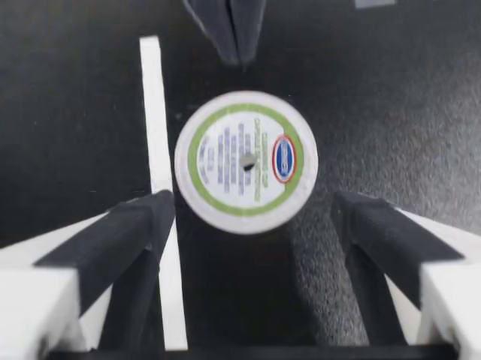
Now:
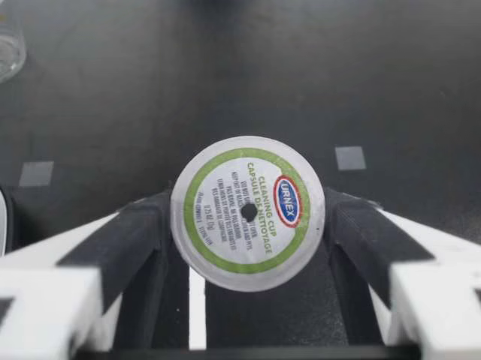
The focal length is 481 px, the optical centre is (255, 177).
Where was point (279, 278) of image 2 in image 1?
moved
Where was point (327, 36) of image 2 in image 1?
out of view
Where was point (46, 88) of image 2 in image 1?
out of view
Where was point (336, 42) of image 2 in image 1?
out of view
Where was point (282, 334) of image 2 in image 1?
[290, 254]
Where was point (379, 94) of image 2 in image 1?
out of view
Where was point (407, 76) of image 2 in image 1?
out of view
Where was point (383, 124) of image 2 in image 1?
out of view
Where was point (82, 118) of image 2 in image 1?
out of view
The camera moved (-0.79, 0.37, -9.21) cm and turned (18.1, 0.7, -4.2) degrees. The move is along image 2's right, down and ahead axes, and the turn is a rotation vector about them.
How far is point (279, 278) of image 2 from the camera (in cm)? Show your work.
In image 1: it moved, so can't triangulate
Depth ≈ 11.7 cm
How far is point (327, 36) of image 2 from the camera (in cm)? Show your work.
In image 1: out of view, so can't triangulate
Depth ≈ 38.5 cm
